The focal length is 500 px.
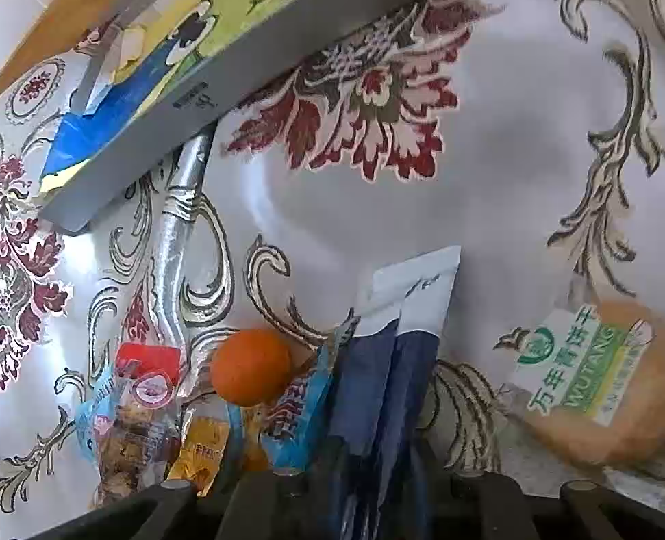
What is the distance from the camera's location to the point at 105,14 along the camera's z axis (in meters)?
0.451

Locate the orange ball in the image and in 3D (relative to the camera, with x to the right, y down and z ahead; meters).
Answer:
(251, 366), at (-0.037, 0.042, 0.224)

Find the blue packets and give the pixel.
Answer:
(386, 378)

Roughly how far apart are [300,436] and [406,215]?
3.79 inches

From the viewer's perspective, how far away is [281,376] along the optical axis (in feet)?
0.738

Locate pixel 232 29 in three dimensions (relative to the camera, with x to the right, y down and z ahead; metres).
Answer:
(-0.073, -0.172, 0.331)

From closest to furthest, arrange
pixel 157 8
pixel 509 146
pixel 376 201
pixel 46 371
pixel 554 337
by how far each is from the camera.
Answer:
pixel 554 337
pixel 509 146
pixel 376 201
pixel 46 371
pixel 157 8

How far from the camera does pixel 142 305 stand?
0.890ft

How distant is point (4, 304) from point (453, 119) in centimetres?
37.9

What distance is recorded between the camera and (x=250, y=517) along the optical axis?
0.075 metres

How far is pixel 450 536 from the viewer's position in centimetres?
8.1

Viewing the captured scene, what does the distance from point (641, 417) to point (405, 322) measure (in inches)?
3.39

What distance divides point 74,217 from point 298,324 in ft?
0.705

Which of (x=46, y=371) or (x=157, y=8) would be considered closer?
(x=46, y=371)

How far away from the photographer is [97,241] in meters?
0.366

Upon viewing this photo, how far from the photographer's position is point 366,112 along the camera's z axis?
0.210 m

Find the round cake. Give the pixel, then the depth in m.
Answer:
[605,382], 0.114 m

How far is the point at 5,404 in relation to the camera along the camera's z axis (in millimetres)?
334

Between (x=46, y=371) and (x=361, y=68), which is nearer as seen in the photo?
(x=361, y=68)

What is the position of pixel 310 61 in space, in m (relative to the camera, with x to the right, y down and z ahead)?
(-0.013, -0.107, 0.248)
